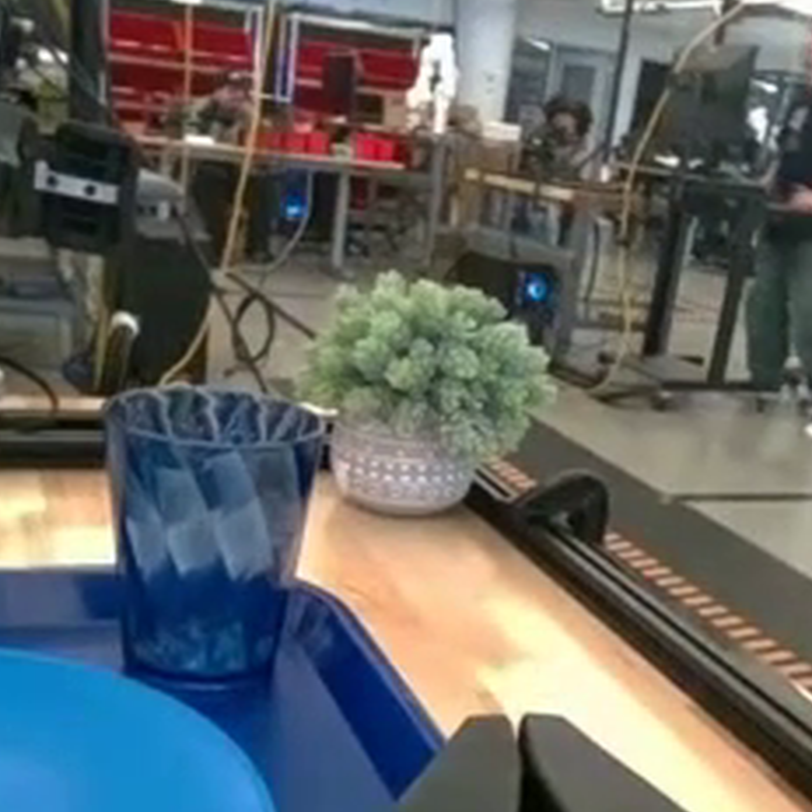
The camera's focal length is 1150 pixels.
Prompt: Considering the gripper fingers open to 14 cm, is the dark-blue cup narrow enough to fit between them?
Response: Yes.

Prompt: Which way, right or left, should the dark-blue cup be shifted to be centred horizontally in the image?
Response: right

